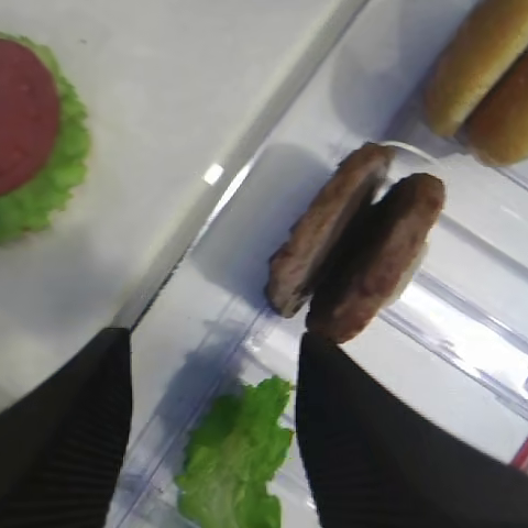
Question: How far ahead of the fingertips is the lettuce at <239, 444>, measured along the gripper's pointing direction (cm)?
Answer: 9.4 cm

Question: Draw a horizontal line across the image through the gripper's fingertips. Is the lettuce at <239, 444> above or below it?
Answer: Below

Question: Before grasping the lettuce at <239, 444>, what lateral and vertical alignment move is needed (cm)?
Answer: Right: 0.9 cm, down: 10.9 cm

